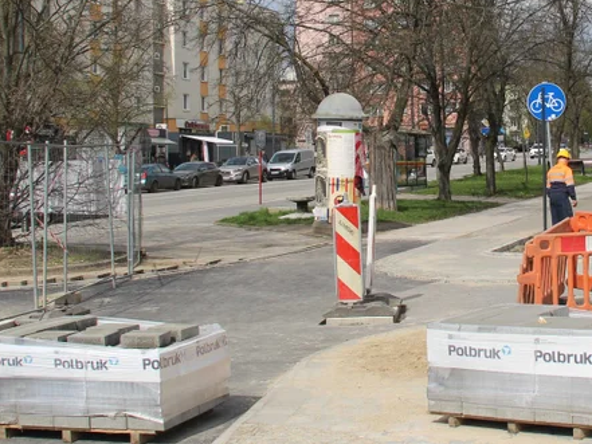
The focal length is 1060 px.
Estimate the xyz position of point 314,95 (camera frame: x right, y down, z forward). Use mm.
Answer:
(541, -3596, 30172)

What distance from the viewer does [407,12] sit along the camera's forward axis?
28589 millimetres

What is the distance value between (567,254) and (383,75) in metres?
19.4

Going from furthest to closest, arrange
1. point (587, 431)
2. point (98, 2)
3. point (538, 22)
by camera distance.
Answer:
point (538, 22)
point (98, 2)
point (587, 431)

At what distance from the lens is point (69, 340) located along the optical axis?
7749mm

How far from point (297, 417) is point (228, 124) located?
71092 millimetres

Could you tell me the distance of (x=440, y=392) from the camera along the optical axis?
7.27m

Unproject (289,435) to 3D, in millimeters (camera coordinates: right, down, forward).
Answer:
(-28, 1445, 7428)

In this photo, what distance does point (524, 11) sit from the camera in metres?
32.1

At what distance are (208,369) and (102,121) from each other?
12.9 metres

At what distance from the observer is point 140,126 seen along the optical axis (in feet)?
69.2

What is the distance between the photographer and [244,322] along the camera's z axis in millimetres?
12696

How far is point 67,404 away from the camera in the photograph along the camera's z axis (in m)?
7.62

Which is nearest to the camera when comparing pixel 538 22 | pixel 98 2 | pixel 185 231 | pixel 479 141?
pixel 98 2

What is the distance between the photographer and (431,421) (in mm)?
7496

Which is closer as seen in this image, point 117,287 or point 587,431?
point 587,431

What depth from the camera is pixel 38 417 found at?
7723 millimetres

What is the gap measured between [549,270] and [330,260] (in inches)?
312

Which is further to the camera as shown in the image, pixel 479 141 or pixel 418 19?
pixel 479 141

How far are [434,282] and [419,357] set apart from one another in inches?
228

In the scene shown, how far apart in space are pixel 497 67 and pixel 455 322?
87.3 ft

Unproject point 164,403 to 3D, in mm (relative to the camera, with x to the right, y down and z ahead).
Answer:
(-844, 1185, 7315)
